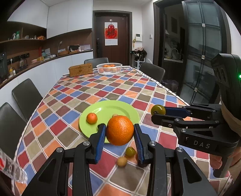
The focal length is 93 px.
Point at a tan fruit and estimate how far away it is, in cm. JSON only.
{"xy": [122, 161], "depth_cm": 19.2}
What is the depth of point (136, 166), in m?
0.20
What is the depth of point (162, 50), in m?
1.60
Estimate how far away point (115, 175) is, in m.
0.18
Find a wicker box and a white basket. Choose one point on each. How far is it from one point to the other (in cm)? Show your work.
Wicker box: pixel (80, 69), depth ≈ 84.6 cm
White basket: pixel (109, 68), depth ≈ 83.2 cm
Difference across the image ≈ 30.1 cm
Depth difference = 84.6 − 83.2 = 1.4 cm
Straight-line distance = √(difference across the image² + depth difference²) = √(30.1² + 1.4²) = 30.1 cm
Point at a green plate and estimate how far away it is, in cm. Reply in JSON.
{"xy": [111, 107], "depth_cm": 40.1}
